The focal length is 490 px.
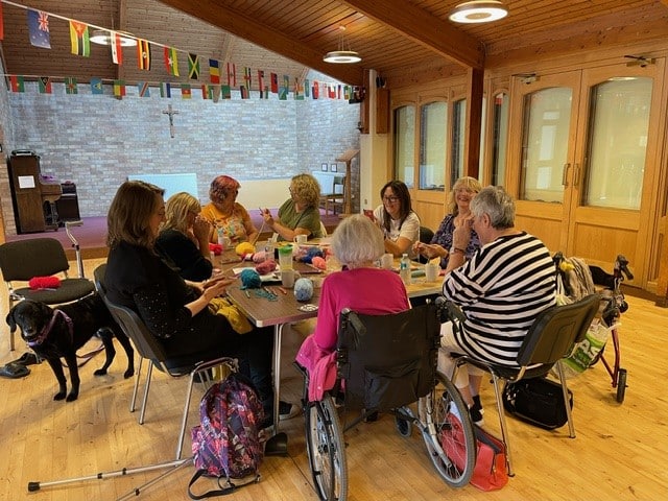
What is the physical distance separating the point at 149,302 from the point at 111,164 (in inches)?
336

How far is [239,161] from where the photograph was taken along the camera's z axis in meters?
10.5

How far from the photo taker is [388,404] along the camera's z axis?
1750 mm

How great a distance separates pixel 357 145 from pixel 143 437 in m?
7.37

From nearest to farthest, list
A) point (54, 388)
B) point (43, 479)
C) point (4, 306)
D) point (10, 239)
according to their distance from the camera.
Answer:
point (43, 479) < point (54, 388) < point (4, 306) < point (10, 239)

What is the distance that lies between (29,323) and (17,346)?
50.8 inches

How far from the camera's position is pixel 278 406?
223cm

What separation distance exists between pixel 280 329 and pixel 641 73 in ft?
13.9

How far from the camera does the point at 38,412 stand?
2580 mm

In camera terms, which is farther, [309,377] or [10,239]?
[10,239]

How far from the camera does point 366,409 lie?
1.79 metres

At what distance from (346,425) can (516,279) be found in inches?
41.5

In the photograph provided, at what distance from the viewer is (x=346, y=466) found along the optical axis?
1706 mm

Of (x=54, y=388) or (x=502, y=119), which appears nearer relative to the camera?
(x=54, y=388)

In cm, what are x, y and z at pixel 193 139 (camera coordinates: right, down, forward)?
(-286, -226, 1002)

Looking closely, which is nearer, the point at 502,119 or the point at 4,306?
the point at 4,306

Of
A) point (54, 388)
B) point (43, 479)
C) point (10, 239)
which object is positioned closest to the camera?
point (43, 479)

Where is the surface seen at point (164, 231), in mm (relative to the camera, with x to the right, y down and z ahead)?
(-923, -105, 2678)

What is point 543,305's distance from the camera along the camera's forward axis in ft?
6.37

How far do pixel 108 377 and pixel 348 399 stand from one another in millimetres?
1889

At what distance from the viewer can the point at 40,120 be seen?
877 centimetres

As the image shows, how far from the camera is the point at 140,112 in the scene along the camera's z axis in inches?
375

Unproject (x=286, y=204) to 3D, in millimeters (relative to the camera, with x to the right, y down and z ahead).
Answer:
(-379, -370, 3926)
